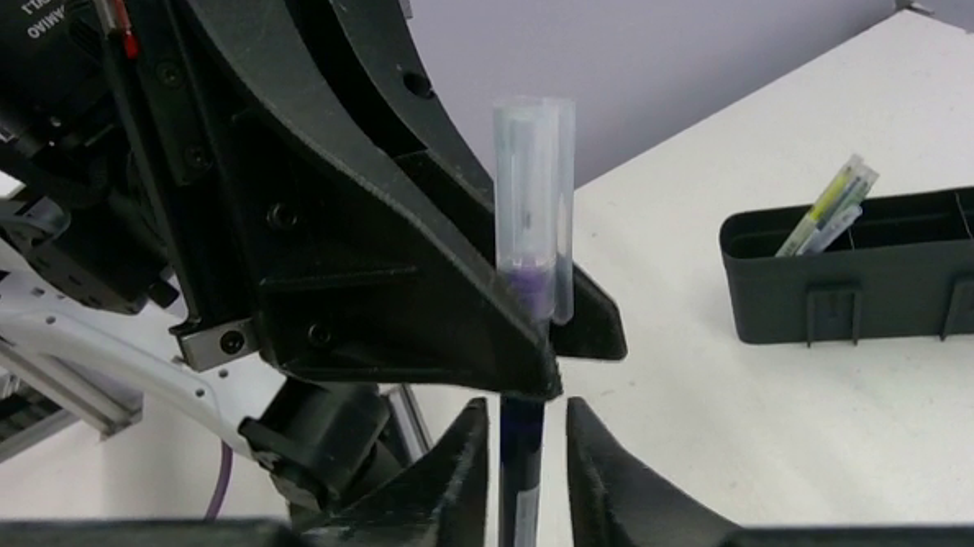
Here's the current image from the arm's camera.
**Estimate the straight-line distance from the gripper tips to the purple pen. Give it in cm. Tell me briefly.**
Distance from the fingertips to the purple pen: 3.1 cm.

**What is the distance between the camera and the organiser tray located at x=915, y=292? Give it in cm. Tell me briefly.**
The organiser tray sits 44.1 cm from the camera.

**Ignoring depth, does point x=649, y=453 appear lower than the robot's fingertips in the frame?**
Yes.

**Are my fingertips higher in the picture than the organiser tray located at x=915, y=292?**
No.

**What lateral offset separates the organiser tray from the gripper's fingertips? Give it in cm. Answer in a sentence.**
The TCP must translate sideways to align with the organiser tray, by 26.4 cm to the right.

